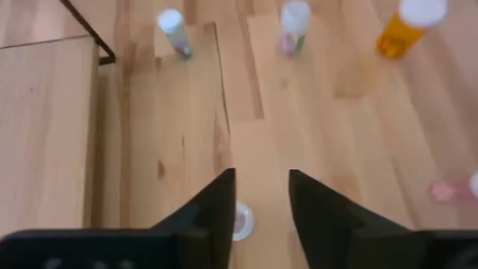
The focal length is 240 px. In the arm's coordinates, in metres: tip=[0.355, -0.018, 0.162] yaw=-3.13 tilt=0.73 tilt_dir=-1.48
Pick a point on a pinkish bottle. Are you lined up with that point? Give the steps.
Pinkish bottle: at (242, 223)
Going straight down, the gripper lands at: (262, 210)
Gap right in the image ≈ -0.022 m
Gap up in the image ≈ -0.013 m
Image right, in the arm's axes = (cos(yaw), sin(yaw)) = (cos(-3.13), sin(-3.13)) = (-1.000, -0.012)
Image up, in the arm's axes = (-sin(yaw), cos(yaw)) = (0.012, -1.000)
Move = gap right × image right + gap up × image up = -0.022 × (-1.000, -0.012) + (-0.013) × (0.012, -1.000) = (0.022, 0.013) m
Target = tip + move = (0.355, -0.018) + (0.022, 0.013) = (0.377, -0.005) m
Length of the move = √(0.022² + 0.013²) = 0.026 m
Lined up (within 0.02 m)? 0.026 ≥ 0.02, so no
